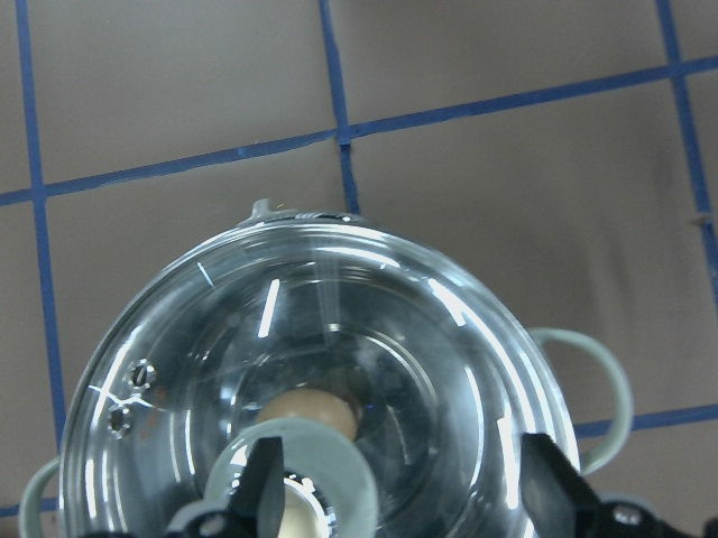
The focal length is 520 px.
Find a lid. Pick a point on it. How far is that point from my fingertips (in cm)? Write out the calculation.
Where the fingertips would meet: at (400, 460), depth ≈ 16.0 cm
Lid: at (328, 308), depth ≈ 30.7 cm
Ahead = object depth - fingertip depth = 30.7 - 16.0 = 14.7 cm
Right of the fingertips ≈ -3.3 cm
Down from the fingertips ≈ -3.4 cm
Straight-line distance = sqrt(ahead^2 + right^2 + down^2) = sqrt(14.7^2 + (-3.3)^2 + (-3.4)^2) = 15.4 cm
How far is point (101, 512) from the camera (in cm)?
25.4
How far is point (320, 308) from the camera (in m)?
0.31
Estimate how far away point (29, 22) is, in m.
0.42
